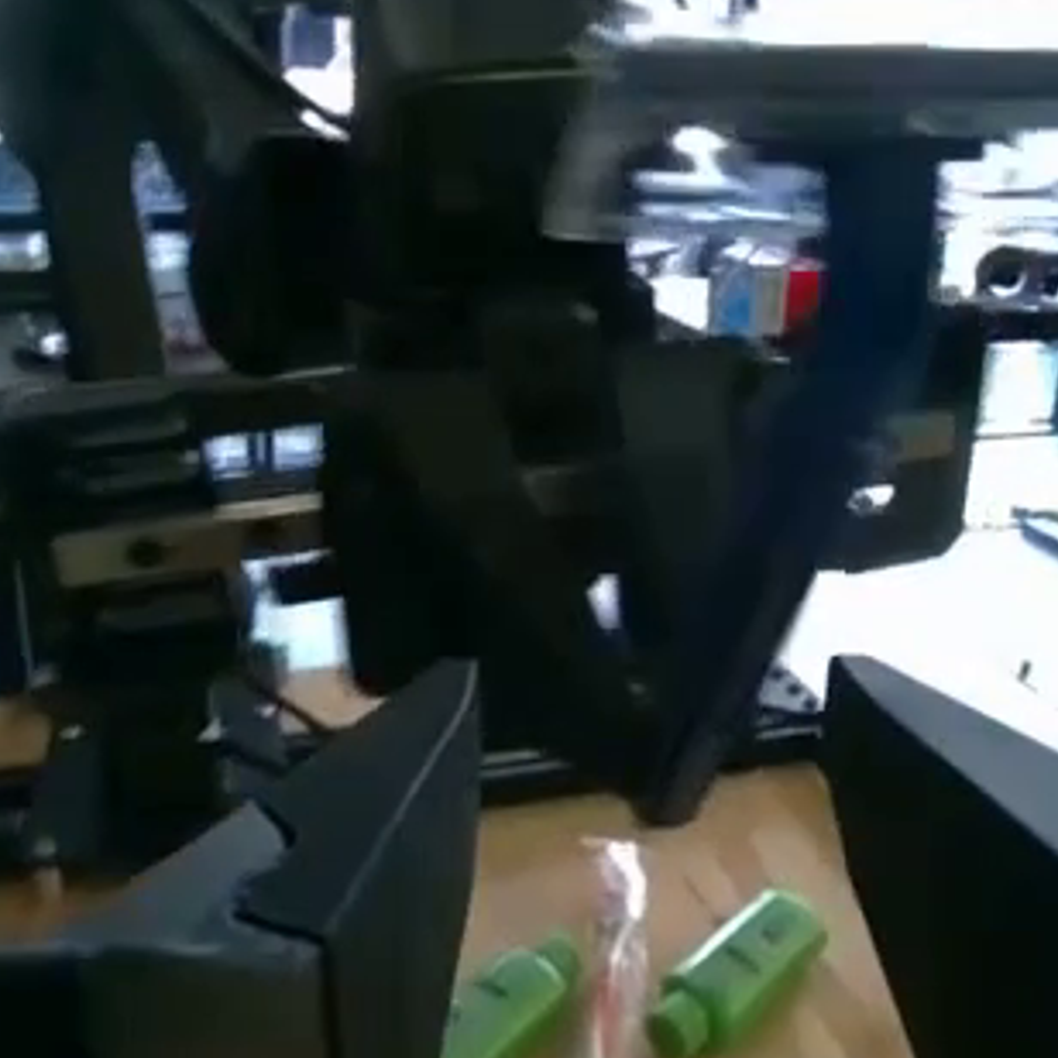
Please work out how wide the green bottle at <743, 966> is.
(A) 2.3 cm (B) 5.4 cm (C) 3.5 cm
C
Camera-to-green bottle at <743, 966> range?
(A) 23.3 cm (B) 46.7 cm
B
